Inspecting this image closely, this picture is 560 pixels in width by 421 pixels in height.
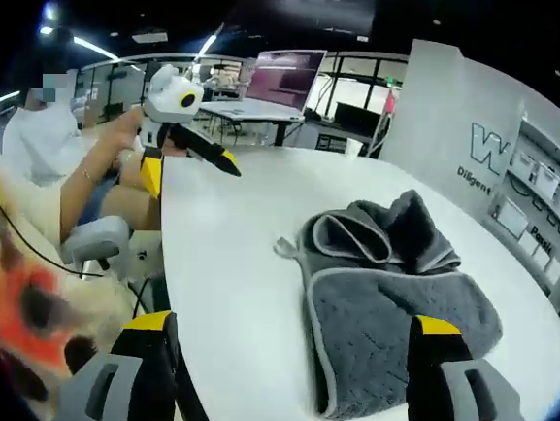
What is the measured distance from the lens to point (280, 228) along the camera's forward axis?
306 millimetres

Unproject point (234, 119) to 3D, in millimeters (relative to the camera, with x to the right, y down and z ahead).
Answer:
(-112, -225, 462)

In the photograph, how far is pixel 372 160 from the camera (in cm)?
98.0

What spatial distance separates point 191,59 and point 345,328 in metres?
6.580

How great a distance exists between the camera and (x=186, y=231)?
25.4cm

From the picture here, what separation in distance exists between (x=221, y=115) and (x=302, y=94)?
26.3 centimetres

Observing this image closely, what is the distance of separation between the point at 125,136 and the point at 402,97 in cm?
296.2

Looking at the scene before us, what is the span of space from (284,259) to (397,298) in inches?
5.91

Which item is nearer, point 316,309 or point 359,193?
point 316,309

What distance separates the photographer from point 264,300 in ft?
0.627

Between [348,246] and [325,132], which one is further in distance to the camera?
[325,132]

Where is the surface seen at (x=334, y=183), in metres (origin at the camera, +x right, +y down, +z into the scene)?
(0.144, -0.073, 0.533)

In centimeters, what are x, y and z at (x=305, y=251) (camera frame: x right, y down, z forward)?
(3.3, 5.3, 26.0)

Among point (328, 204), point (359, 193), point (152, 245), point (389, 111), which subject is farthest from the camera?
point (389, 111)

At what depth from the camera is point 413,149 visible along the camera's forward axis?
7.102ft

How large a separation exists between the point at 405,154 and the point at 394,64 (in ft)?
6.200

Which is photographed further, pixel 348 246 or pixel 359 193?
pixel 359 193

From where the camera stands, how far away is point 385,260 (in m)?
0.241

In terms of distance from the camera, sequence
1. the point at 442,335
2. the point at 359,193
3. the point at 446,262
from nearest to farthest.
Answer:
the point at 442,335, the point at 446,262, the point at 359,193

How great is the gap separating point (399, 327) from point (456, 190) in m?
2.678

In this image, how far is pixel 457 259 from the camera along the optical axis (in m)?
0.259

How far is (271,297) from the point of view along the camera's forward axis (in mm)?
197

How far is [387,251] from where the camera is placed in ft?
0.805
